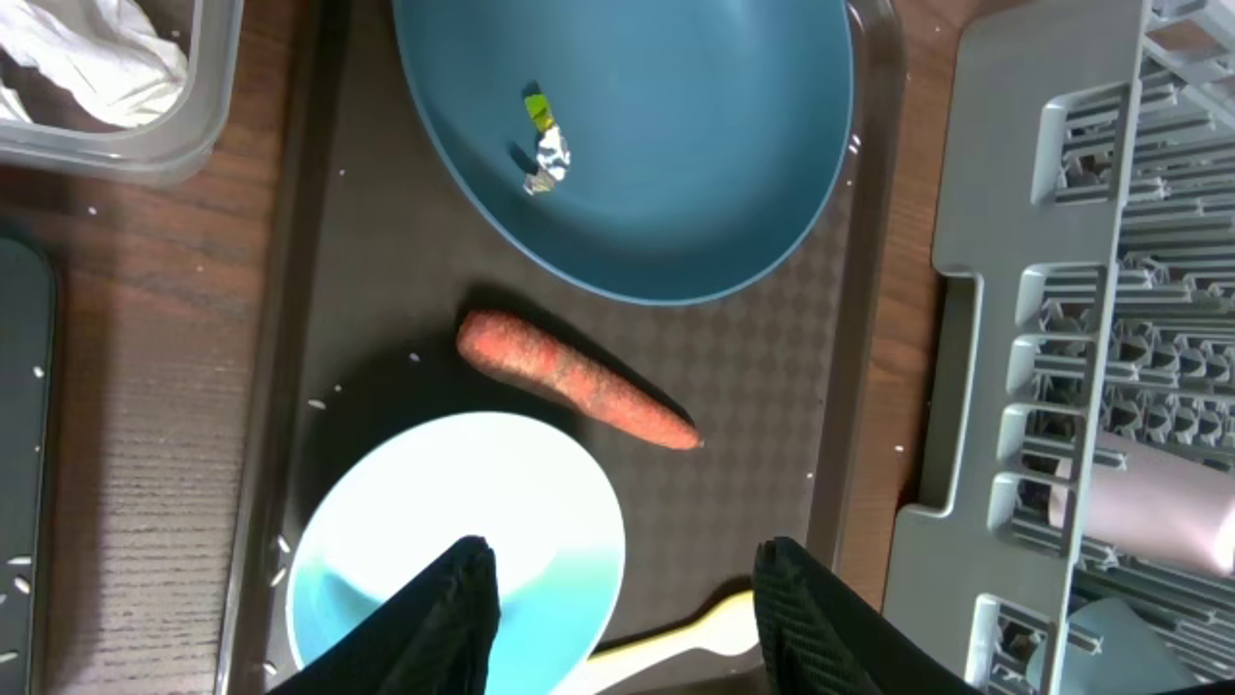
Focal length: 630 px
> how wide the small orange carrot at (x=508, y=348) is (mm)? No need to be exact. Reply in plain English.
roughly 20mm
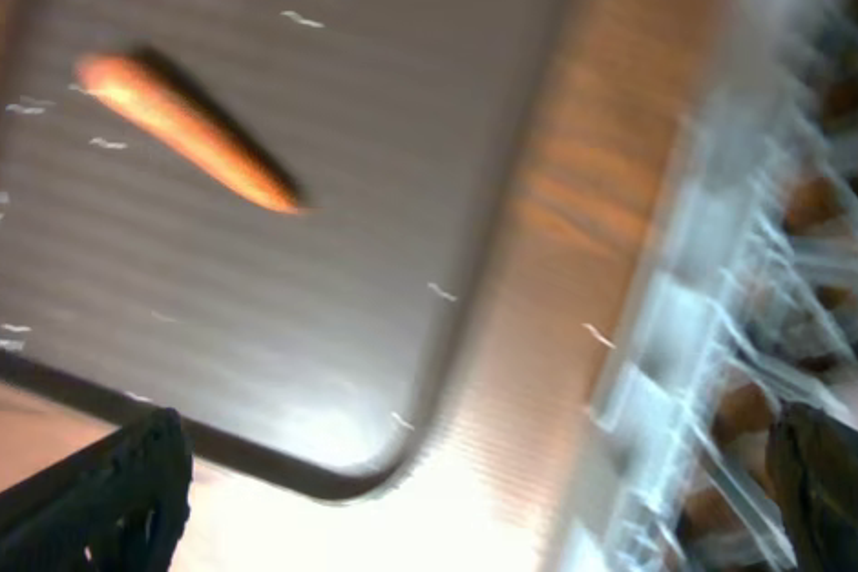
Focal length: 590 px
> how wide the carrot at (x=121, y=81) is (mm)? No need to be exact. Reply in plain English.
roughly 25mm
